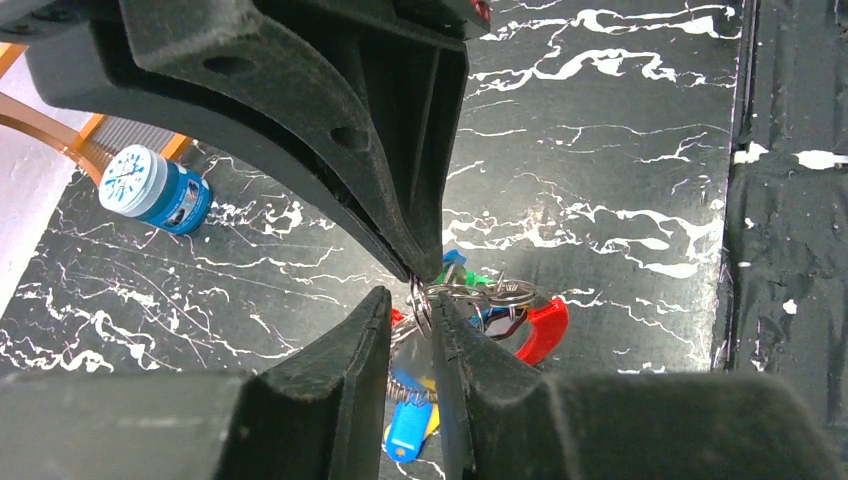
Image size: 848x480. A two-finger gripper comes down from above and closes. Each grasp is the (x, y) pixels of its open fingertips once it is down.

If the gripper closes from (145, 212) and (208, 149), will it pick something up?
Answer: No

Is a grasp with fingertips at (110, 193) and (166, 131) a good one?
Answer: No

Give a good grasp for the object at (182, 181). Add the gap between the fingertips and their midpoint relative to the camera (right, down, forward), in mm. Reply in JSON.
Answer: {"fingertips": [[132, 230], [177, 152]], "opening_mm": 84, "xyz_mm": [-247, -50, 406]}

